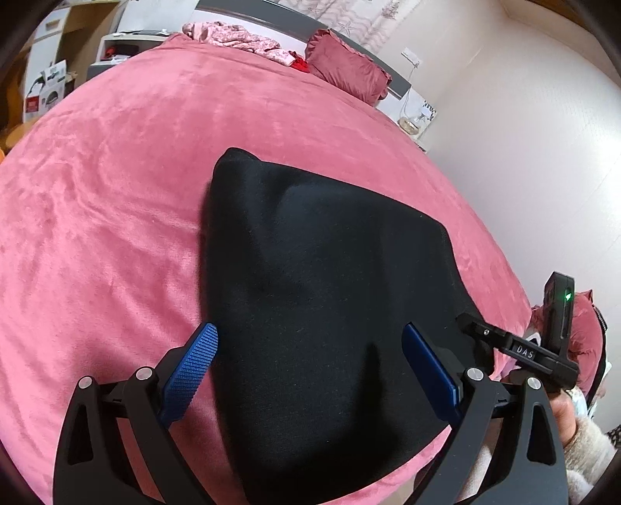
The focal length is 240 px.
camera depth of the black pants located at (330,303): 14.3 centimetres
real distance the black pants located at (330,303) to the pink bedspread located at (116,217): 16.9 centimetres
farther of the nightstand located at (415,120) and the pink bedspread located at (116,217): the nightstand
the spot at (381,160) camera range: 51.5 centimetres
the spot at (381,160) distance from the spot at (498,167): 167.2 centimetres
